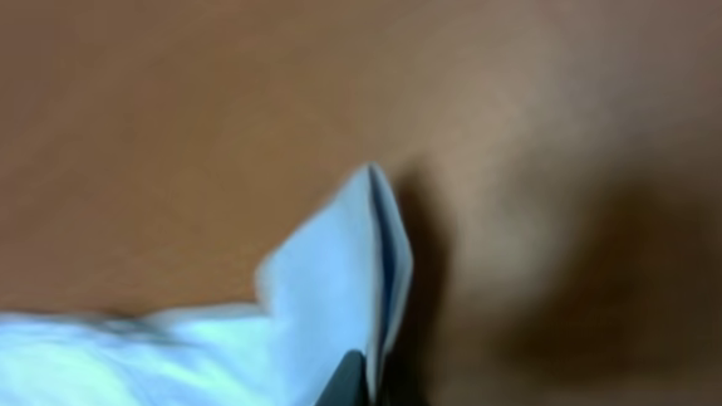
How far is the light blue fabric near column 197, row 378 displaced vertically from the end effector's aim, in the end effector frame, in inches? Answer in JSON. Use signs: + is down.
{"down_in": 1.7}
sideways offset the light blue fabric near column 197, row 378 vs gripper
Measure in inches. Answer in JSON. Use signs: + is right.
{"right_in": -2.6}
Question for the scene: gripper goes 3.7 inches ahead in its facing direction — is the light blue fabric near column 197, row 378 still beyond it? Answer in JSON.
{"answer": false}
